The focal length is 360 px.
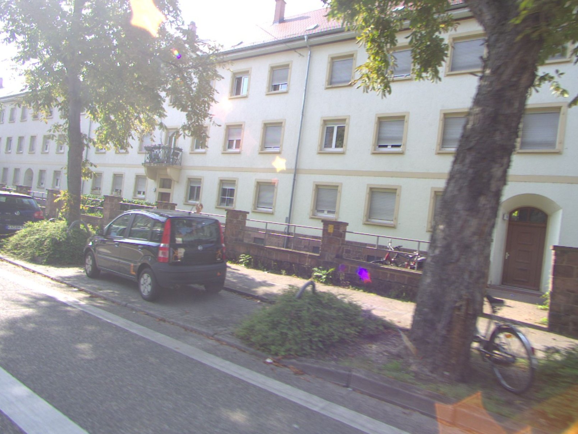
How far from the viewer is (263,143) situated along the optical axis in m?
19.1

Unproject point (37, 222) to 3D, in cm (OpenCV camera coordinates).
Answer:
(-670, 14, 989)

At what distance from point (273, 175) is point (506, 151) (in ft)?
49.2

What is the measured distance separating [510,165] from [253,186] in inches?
624

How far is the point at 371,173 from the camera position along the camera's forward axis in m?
15.4

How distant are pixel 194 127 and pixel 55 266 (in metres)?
4.50

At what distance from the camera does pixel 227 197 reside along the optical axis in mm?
20303

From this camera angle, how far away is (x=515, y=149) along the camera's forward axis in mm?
3776

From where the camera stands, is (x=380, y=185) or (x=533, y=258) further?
(x=380, y=185)

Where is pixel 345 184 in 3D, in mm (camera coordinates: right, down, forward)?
(2560, -1411, 16074)

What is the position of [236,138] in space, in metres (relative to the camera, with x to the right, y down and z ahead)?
(-2.91, -4.23, 20.30)

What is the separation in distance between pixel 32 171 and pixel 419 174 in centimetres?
3516

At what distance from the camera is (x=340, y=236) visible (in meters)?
9.60

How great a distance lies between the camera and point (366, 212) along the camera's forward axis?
15.4m

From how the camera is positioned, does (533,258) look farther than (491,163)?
Yes

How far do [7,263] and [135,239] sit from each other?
409 centimetres

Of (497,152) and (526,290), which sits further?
(526,290)

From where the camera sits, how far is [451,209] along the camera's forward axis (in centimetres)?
394

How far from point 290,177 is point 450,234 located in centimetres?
1416

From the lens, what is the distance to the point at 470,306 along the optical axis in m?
3.73

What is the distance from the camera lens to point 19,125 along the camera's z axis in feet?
119

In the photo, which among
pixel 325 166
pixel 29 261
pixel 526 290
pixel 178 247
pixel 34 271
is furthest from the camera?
pixel 325 166

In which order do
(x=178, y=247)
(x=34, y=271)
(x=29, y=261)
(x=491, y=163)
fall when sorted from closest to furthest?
1. (x=491, y=163)
2. (x=178, y=247)
3. (x=34, y=271)
4. (x=29, y=261)
